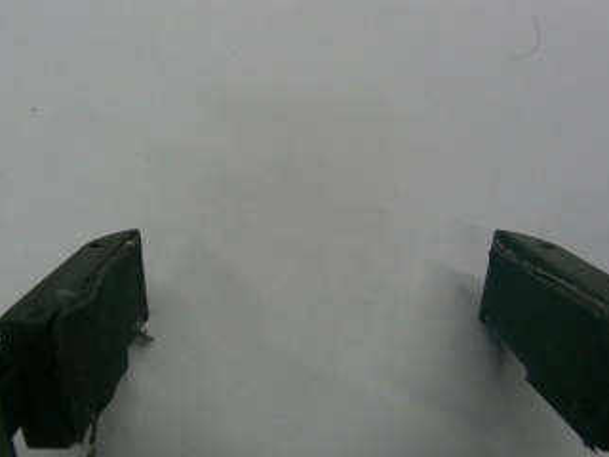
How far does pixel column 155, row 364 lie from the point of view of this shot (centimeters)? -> Estimated at 10.0 centimeters.
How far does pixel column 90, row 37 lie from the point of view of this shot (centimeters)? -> Estimated at 14.7 centimeters.
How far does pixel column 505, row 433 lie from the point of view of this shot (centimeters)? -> Estimated at 10.1 centimeters.
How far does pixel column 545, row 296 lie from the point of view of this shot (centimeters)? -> Estimated at 7.4 centimeters.
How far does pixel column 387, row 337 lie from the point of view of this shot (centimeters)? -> Estimated at 10.8 centimeters.
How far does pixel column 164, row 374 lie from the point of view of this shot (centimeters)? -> Estimated at 9.9 centimeters.
